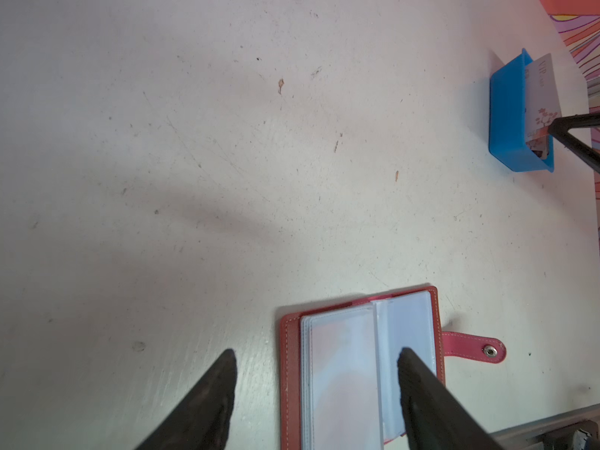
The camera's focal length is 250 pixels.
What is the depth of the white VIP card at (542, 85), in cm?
30.9
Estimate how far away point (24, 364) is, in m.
0.10
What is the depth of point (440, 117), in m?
0.27
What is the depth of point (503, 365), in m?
0.30
